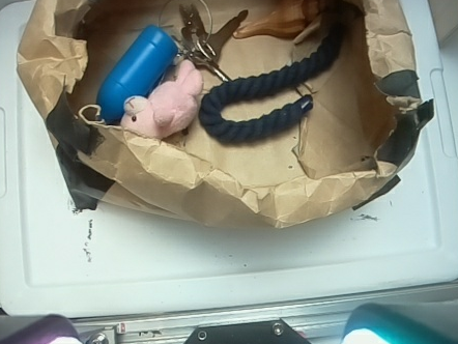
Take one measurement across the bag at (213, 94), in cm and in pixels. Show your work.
Real size ~ 23.1 cm
Edges: (29, 94), (418, 94)
Size in the image = 418 - 29 = 389 px
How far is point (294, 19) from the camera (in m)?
0.276
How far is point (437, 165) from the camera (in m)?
0.286
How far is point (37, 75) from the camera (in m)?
0.204
